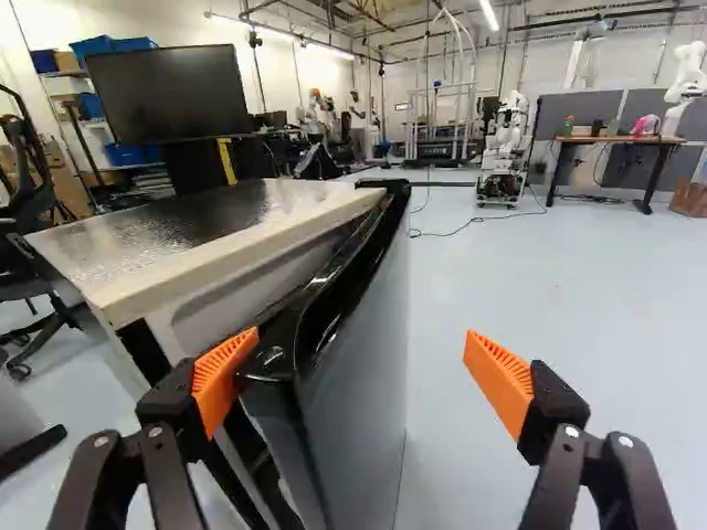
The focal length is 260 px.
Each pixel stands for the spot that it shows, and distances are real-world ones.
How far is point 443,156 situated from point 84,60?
19.236 ft

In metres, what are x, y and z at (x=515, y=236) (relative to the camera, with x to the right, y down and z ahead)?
(1.340, -0.356, 2.340)

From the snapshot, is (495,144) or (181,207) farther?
(495,144)

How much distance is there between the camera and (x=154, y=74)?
8.873 feet

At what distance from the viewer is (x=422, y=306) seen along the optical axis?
150.4 centimetres

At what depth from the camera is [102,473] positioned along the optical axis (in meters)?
0.086

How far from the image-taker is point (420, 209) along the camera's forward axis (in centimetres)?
331.3

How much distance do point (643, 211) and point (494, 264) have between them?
2.297m

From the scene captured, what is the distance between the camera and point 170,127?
3.148m

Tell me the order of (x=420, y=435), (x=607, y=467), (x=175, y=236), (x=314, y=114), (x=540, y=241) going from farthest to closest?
(x=314, y=114) → (x=540, y=241) → (x=420, y=435) → (x=175, y=236) → (x=607, y=467)

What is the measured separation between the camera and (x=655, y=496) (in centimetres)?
7.9

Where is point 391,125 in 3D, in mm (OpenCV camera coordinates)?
(825, -4669, 8073)

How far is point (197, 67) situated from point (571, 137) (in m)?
4.176

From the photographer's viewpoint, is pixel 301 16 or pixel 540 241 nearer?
pixel 540 241

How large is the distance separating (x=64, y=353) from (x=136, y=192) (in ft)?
12.166

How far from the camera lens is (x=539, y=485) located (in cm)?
8.5

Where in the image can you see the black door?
(360, 387)

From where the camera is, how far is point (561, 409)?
0.370 ft
